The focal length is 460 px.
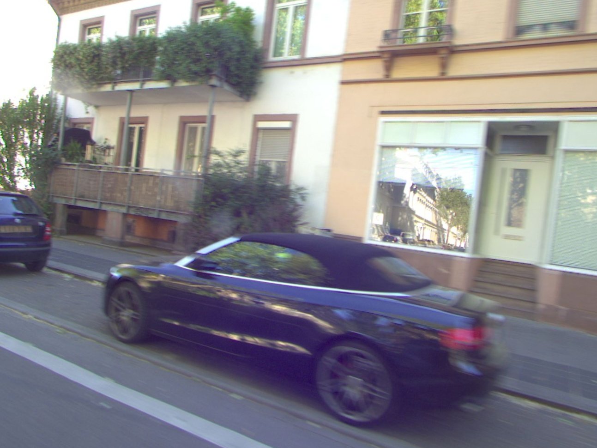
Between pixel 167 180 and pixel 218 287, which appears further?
pixel 167 180

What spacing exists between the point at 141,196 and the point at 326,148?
4977 mm

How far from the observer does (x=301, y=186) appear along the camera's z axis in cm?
1118

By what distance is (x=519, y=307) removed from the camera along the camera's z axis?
353 inches

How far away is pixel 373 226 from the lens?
10425 mm

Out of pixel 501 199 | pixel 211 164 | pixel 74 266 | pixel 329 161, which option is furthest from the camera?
pixel 211 164

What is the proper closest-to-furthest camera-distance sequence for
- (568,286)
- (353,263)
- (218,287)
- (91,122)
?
(353,263) < (218,287) < (568,286) < (91,122)

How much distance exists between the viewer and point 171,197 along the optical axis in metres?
11.3

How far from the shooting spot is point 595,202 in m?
8.41

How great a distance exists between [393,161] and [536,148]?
2.89 metres

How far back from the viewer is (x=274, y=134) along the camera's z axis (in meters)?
11.8

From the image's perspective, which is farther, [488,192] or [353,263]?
[488,192]

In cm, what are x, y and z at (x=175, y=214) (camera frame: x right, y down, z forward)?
(-309, -21, 1124)

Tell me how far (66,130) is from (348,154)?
9.13 meters

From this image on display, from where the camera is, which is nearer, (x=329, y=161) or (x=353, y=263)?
(x=353, y=263)

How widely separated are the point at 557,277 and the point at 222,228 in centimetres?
668

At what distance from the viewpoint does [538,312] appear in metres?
8.66

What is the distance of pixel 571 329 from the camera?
8.31 metres

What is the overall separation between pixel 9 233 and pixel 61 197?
644cm

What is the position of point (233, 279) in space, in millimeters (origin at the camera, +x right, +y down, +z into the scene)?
(-629, 506, 4327)

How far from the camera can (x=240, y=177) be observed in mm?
10425

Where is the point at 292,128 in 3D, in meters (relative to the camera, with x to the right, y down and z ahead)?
(-0.18, -2.31, 11.42)

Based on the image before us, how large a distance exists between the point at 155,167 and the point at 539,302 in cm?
1055
